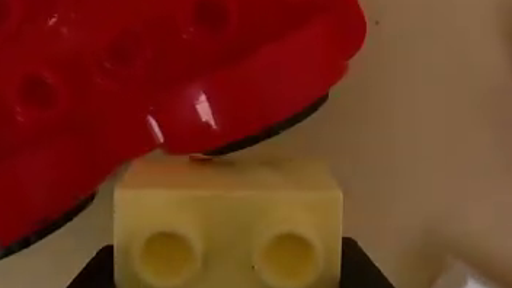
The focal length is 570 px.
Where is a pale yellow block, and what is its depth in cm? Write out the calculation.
Location: (230, 245)
Edge pixels: (117, 285), (336, 285)
Size in the image = 336 − 117 = 219 px
Real size ≈ 3.1 cm
Depth = focal length × real size / size in the image = 570 × 3.1 / 219 = 8.1 cm
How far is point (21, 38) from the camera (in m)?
0.098
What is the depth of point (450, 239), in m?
0.122
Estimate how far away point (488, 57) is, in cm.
11.8
